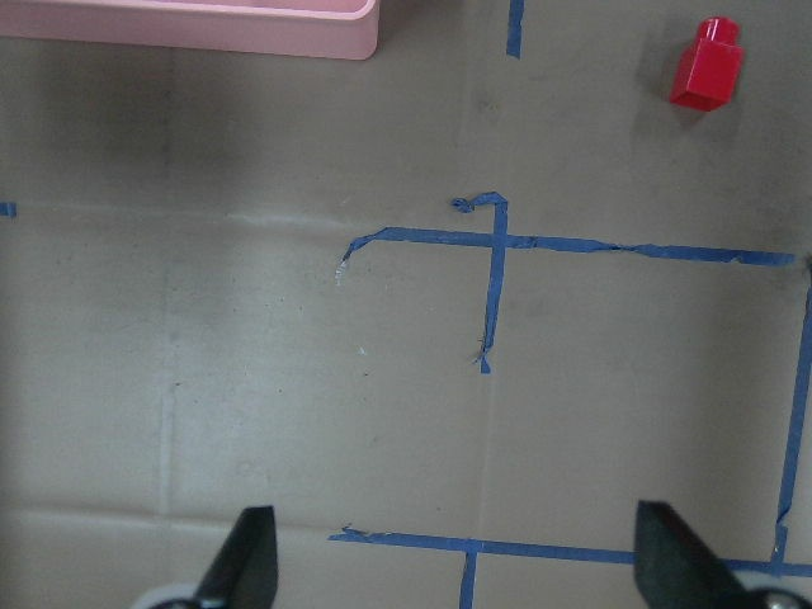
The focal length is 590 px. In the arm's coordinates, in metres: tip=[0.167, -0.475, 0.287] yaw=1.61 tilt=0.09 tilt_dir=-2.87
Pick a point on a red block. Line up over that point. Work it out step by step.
Red block: at (708, 69)
Where the gripper would land: (436, 374)
Offset right in the image ≈ 0.188 m
Offset up in the image ≈ 0.208 m
Image right, in the arm's axes = (cos(yaw), sin(yaw)) = (cos(1.61), sin(1.61)) = (-0.039, 0.999)
Image up, in the arm's axes = (-sin(yaw), cos(yaw)) = (-0.999, -0.039)
Move = offset right × image right + offset up × image up = 0.188 × (-0.039, 0.999) + 0.208 × (-0.999, -0.039) = (-0.215, 0.180) m
New position = tip + move = (0.167, -0.475) + (-0.215, 0.180) = (-0.048, -0.295) m
Distance to move = √((-0.215)² + 0.180²) = 0.280 m
Already lined up (within 0.02 m)? 0.280 ≥ 0.02, so no
